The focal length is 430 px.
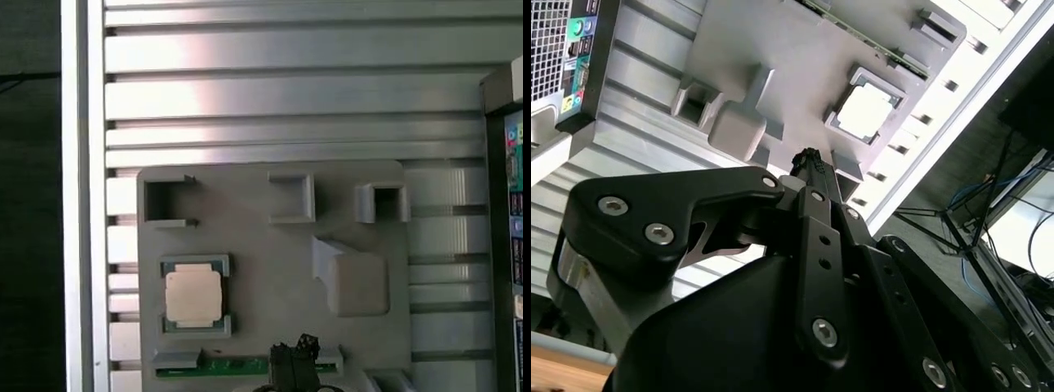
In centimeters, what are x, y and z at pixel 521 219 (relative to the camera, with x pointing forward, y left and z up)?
(31.9, -19.6, -1.8)

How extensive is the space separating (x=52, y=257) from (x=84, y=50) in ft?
3.20

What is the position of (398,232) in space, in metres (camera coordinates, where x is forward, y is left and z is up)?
(0.348, -0.111, -0.029)

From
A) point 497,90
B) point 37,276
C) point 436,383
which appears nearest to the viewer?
point 497,90

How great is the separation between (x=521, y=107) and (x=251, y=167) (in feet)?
0.68

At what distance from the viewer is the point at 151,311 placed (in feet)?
1.14

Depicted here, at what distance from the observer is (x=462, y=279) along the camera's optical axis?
351mm

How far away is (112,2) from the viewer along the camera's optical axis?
362 mm

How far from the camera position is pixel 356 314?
207mm

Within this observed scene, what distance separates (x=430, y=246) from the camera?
0.35 meters

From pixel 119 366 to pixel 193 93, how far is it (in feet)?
0.77

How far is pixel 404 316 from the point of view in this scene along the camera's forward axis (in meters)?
0.35

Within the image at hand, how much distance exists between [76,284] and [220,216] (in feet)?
0.44

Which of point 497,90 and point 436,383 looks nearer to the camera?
point 497,90

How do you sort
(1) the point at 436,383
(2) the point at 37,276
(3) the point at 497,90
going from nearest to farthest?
(3) the point at 497,90 < (1) the point at 436,383 < (2) the point at 37,276

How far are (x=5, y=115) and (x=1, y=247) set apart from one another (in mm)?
373

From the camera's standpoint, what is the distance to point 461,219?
352mm

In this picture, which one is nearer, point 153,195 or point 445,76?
point 153,195

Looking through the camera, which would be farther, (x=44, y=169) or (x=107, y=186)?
(x=44, y=169)

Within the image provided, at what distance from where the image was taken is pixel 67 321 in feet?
1.16

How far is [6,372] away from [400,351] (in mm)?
1225

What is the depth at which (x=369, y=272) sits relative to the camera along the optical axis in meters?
0.21

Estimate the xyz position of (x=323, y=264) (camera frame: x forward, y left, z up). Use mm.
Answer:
(301, -43, -48)
